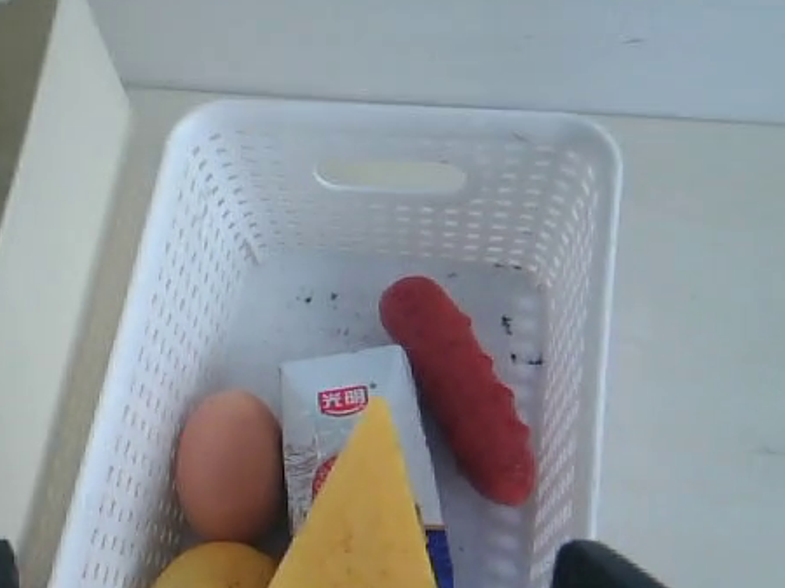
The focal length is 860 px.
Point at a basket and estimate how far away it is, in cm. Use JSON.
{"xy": [293, 208], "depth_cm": 34.3}
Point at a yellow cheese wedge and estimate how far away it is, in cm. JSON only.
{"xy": [356, 574], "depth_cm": 23.9}
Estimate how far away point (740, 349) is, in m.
0.33
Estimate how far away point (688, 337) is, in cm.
33.4
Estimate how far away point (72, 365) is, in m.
0.28
